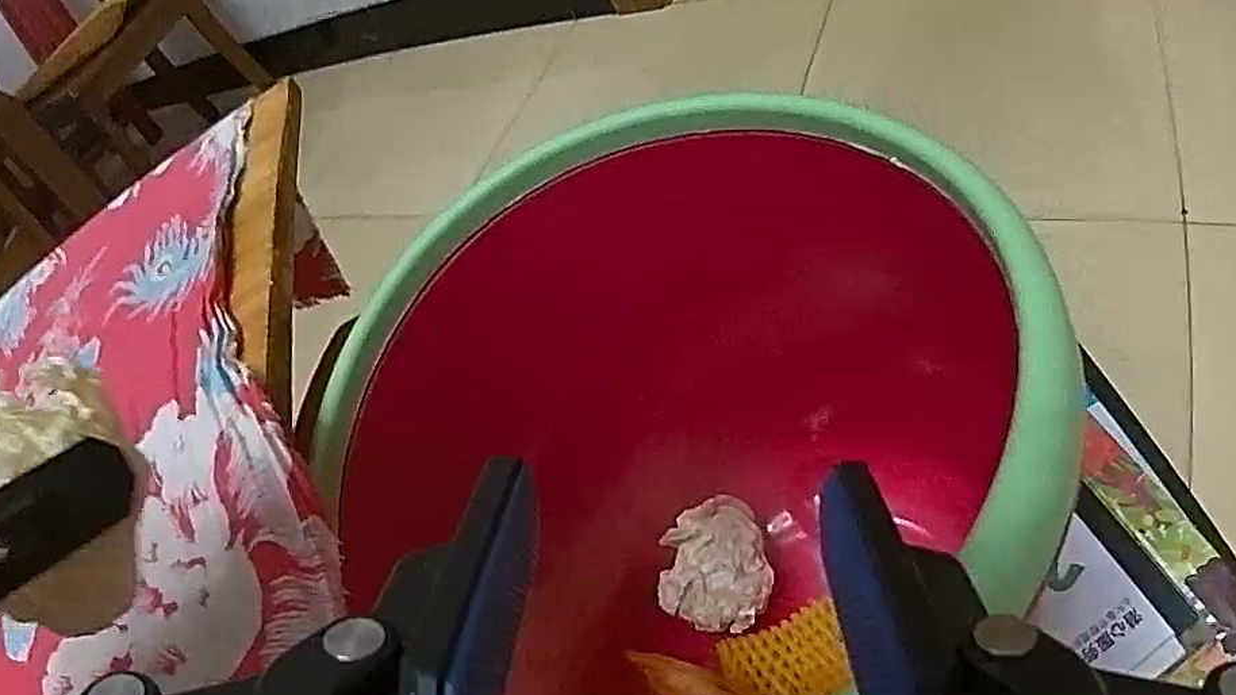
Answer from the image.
Query: If the paper ball stays put, which way does the basin seen at 1039,348 go to reach it, right or left?
[A] left
[B] right
Result: A
Query: How does the basin seen at 1039,348 compare with the paper ball in distance from the camera? Select closer or farther.
[A] closer
[B] farther
Result: A
Query: With the gripper camera view in mind, would the paper ball be wider than 36 mm?
[A] Yes
[B] No
Result: A
Query: Take the basin seen at 1039,348 as the reference point: in the frame, is the paper ball up or down from it?
[A] up
[B] down
Result: B
